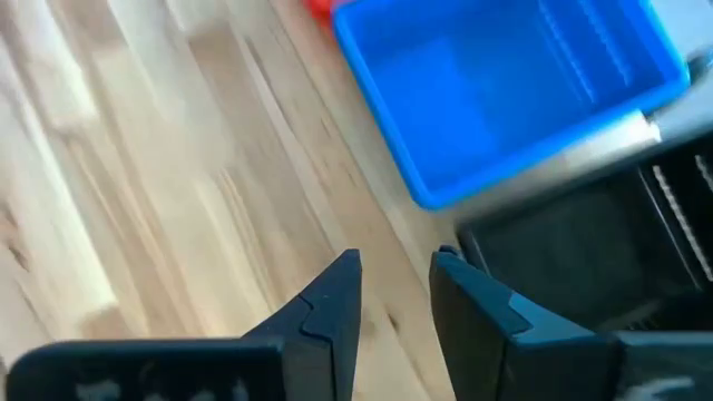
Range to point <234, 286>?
About 28.2 centimetres
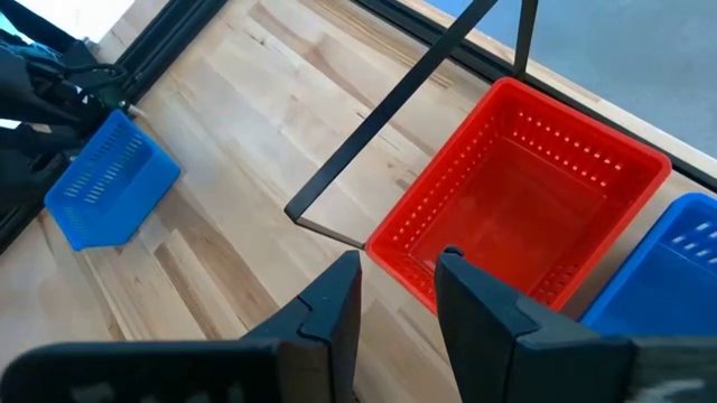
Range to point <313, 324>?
About 6.3 centimetres
